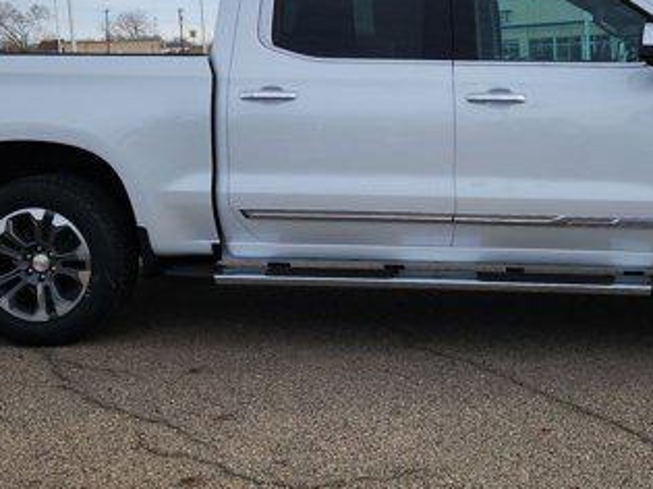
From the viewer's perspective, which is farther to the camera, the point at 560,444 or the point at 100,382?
the point at 100,382

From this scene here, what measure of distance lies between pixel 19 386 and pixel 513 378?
2207mm

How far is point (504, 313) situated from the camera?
6.17 m

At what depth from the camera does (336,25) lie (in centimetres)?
542

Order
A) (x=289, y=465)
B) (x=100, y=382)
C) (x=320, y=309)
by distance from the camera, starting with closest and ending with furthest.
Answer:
(x=289, y=465) < (x=100, y=382) < (x=320, y=309)

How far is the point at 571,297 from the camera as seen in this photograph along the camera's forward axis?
6555 millimetres

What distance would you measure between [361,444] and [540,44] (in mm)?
2118

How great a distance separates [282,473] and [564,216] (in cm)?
186

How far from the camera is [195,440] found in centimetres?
441

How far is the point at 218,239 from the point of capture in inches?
219

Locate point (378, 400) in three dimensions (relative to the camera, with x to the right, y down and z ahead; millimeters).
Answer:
(225, 662, 4767)

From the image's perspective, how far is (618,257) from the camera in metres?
5.11

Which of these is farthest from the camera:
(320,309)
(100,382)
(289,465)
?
(320,309)

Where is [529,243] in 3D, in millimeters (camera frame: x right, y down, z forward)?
(963, -2, 5188)

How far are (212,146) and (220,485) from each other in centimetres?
197

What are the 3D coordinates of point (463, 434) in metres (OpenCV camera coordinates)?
(0.53, 0.74, 4.33)

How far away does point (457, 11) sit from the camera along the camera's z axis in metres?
5.27

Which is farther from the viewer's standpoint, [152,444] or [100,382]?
[100,382]

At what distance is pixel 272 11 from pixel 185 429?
2.15 meters

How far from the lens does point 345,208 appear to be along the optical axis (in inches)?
208

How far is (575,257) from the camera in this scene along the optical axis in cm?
515

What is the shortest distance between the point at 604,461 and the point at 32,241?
10.2 ft
